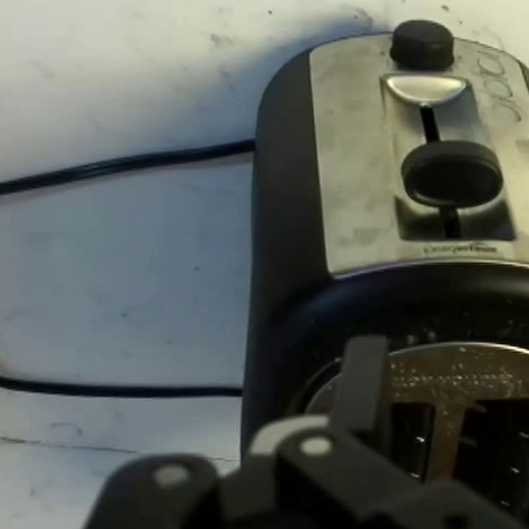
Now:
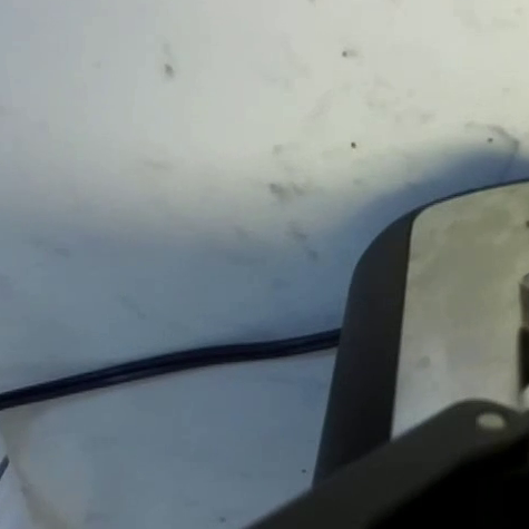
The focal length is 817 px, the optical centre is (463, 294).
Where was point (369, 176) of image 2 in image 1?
[277, 34]
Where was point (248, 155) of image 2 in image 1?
[199, 12]
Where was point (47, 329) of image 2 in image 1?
[20, 136]
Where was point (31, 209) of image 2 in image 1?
[33, 38]
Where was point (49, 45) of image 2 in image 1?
out of view
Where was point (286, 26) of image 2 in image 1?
out of view
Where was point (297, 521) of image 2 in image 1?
on the gripper
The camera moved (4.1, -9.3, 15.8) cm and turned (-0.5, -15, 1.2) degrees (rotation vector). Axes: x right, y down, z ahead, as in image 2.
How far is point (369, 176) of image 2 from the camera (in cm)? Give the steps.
Match in image 1: (277, 34)
Lens distortion: small
With the camera's turn undone = (277, 34) rotated by (0.5, 15, -1.2) degrees = (488, 34)
Disparity in y = 34 - 176 = -142 px
Pixels from centre = 34 - 294 = -260 px
Depth = (focal length * move down - pixels from centre * move ahead) / disparity = (817 * (-9.3) - (-260) * 15.8) / (-142) = (-7598.1 - (-4108)) / (-142) = -3490.1 / (-142) = 24.6 cm
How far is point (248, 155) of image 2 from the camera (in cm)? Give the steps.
Match in image 1: (199, 12)
Lens distortion: small
With the camera's turn undone = (199, 12) rotated by (0.5, 15, -1.2) degrees = (416, 21)
Disparity in x = 416 - 248 = 168 px
Pixels from centre = 416 - 463 = -47 px
Depth = (focal length * move right - pixels from centre * move ahead) / disparity = (817 * 4.1 - (-47) * 15.8) / 168 = (3349.7 - (-742.6)) / 168 = 4092.3 / 168 = 24.4 cm
